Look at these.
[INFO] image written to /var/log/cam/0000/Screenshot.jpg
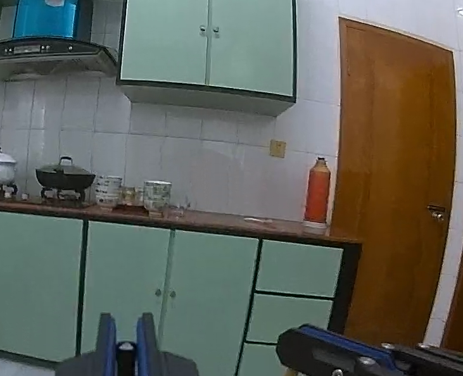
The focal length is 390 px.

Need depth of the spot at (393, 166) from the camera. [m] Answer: 2.21
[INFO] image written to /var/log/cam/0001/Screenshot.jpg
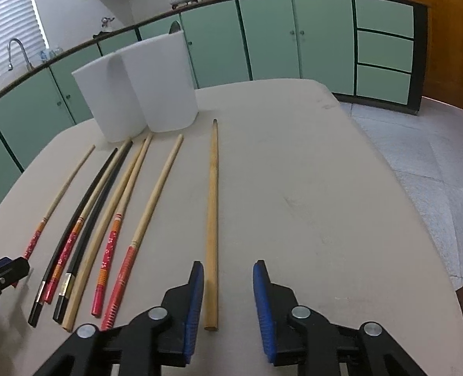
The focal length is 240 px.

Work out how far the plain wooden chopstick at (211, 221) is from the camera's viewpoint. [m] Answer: 0.17
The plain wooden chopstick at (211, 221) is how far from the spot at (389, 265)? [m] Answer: 0.12
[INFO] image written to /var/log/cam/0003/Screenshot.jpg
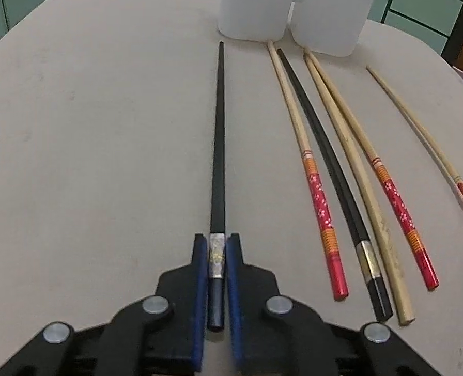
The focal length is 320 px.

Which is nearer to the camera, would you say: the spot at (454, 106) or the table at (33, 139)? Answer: table at (33, 139)
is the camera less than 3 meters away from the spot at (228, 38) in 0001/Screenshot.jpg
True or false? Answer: True.
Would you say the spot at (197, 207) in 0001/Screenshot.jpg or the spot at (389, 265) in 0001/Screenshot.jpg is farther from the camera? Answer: spot at (197, 207) in 0001/Screenshot.jpg
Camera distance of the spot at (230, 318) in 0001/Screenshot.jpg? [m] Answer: 0.11
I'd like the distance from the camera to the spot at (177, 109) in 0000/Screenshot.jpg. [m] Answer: 2.09
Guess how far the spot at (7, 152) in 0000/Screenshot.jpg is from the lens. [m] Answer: 2.01
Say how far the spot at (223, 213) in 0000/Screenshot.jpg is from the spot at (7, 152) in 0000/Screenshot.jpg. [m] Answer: 1.31
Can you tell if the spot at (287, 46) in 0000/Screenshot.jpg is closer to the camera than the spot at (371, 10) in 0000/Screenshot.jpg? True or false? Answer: True.
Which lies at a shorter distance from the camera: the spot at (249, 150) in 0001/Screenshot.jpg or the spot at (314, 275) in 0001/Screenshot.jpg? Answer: spot at (314, 275) in 0001/Screenshot.jpg
